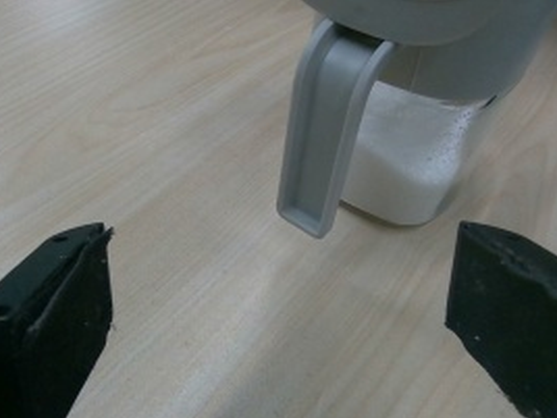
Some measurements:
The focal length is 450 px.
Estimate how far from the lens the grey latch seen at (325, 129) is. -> About 0.142 metres from the camera.
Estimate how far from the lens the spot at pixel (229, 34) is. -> About 0.311 metres from the camera.
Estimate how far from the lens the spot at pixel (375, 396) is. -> About 0.155 metres from the camera.
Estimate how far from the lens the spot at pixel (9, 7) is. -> About 0.324 metres from the camera.
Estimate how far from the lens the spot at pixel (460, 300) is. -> About 0.096 metres from the camera.
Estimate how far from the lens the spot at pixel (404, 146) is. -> About 0.174 metres from the camera.
